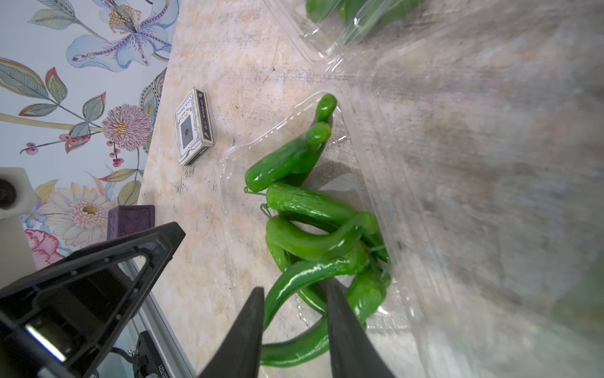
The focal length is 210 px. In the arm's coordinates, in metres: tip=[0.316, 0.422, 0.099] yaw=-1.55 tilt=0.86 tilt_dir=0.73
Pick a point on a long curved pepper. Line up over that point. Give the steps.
Long curved pepper: pixel (303, 272)
Going straight down, the gripper lands at: (333, 282)
Gap right in the image ≈ -0.018 m
Gap up in the image ≈ 0.003 m
Image right, in the arm's axes = (cos(yaw), sin(yaw)) = (cos(-1.55), sin(-1.55)) = (0.021, -1.000)
Image up, in the arm's axes = (-sin(yaw), cos(yaw)) = (1.000, 0.021)
Move = gap right * image right + gap up * image up = -0.018 * (0.021, -1.000) + 0.003 * (1.000, 0.021) = (0.003, 0.018) m
New position = tip + move = (0.316, 0.422) + (0.003, 0.018) = (0.319, 0.440) m
Distance to move = sqrt(0.003^2 + 0.018^2) = 0.018 m
Lined up already (within 0.02 m)? 0.018 < 0.02, so yes
